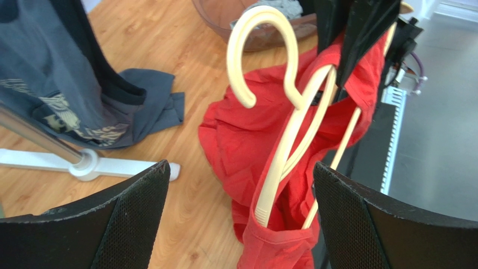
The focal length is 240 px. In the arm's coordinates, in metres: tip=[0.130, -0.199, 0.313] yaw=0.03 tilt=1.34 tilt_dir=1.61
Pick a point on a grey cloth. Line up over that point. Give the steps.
Grey cloth: pixel (52, 92)
Spot straight below the gripper: (251, 225)
Error right in the picture ~ -0.271 m
Error up in the picture ~ 0.153 m
Picture right, in the arm's axes = (cos(yaw), sin(yaw)) = (cos(0.03), sin(0.03)) = (1.000, 0.030)
Picture up, in the arm's axes = (-sin(yaw), cos(yaw)) = (-0.030, 1.000)
Move = error right * picture right + error up * picture up = -0.271 * (1.000, 0.030) + 0.153 * (-0.030, 1.000) = (-0.276, 0.145) m
Target = tip + move = (0.130, -0.199) + (-0.276, 0.145) = (-0.146, -0.054) m
Length of the move = sqrt((-0.276)**2 + 0.145**2) = 0.312 m
Lined up before moving (within 0.02 m)? 0.312 >= 0.02, so no
